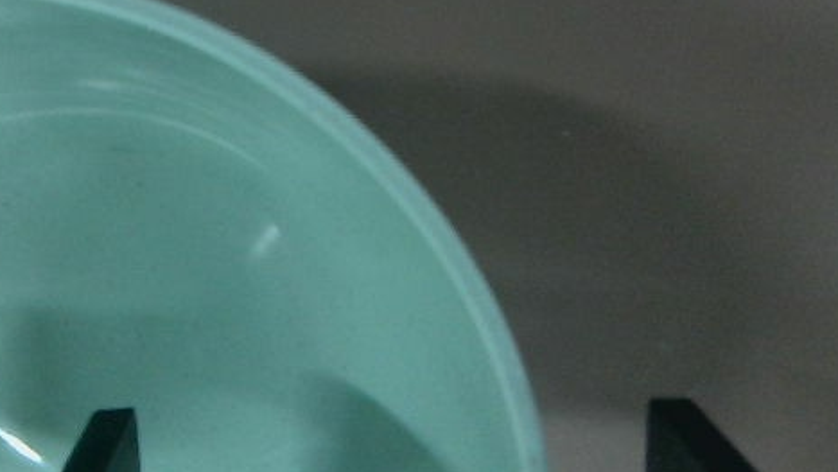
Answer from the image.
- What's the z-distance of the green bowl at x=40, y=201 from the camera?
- Roughly 0.166 metres from the viewpoint.
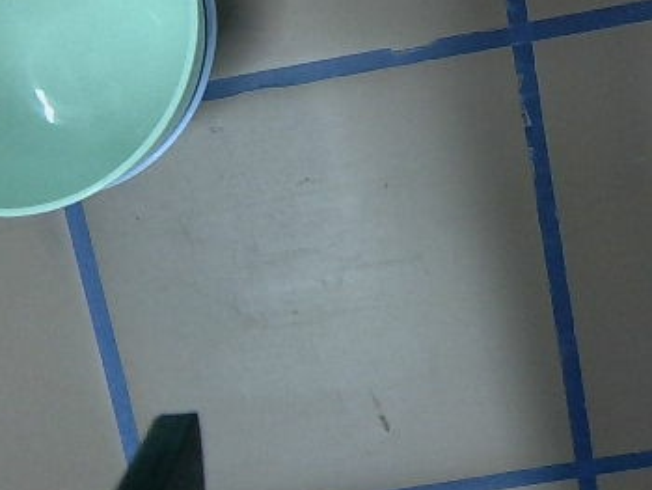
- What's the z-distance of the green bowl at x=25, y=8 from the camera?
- Roughly 0.416 metres from the viewpoint.
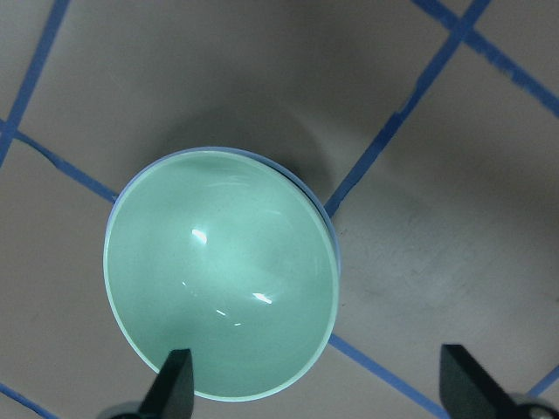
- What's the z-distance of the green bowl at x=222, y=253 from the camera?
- Roughly 0.316 metres from the viewpoint.
